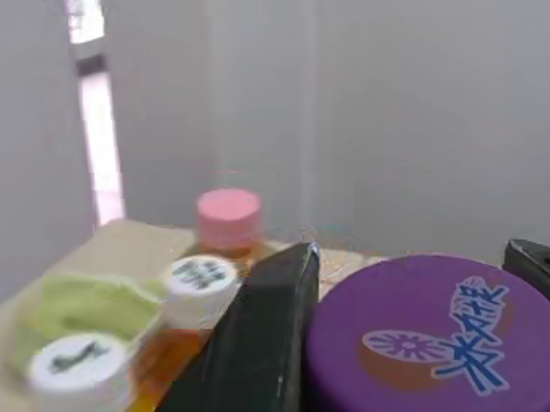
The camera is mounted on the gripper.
If the image were rotated 180 degrees, which side of the orange bottle at pixel 200,280 would the purple-capped bottle at pixel 440,360 be on, right or left?
1: left 2: right
1
Looking at a see-through print of this image from the printed side, is the purple-capped bottle at pixel 440,360 to the right or left of the pink cap at pixel 230,210?
1: right 2: left
1
Under the convention that brightness falls off with distance from the lens in a depth image, which object shows up more brightly, the pink cap at pixel 230,210 or the purple-capped bottle at pixel 440,360?
1: the pink cap 2: the purple-capped bottle
2
A robot must reject the incorrect claim about distance to the camera. Which does it reject: the orange bottle at pixel 200,280 is nearer or the purple-capped bottle at pixel 440,360 is nearer?
1: the purple-capped bottle is nearer 2: the orange bottle is nearer
2
